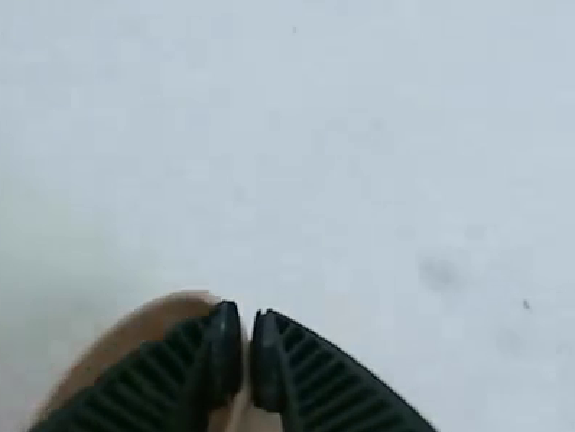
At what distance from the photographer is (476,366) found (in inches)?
9.02

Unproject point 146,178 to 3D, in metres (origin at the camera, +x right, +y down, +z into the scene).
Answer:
(-0.051, -0.013, 0.233)

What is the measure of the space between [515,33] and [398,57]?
40 mm

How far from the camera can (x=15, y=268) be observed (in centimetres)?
23.4

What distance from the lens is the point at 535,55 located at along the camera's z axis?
228mm

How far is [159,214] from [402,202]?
86 millimetres

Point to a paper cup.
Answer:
[133,340]

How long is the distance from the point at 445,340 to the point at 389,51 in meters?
0.10

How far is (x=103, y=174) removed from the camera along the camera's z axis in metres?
0.23

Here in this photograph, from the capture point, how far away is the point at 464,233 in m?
0.23

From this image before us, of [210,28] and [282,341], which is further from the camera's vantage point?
[210,28]

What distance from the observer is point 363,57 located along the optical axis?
23.0 centimetres

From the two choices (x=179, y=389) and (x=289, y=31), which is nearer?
(x=179, y=389)

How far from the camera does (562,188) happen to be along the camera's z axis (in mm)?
228

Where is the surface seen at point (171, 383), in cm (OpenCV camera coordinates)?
(-1.9, 2.8, 10.7)

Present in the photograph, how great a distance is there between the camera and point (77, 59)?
0.23m

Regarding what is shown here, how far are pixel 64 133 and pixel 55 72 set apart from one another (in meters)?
0.02
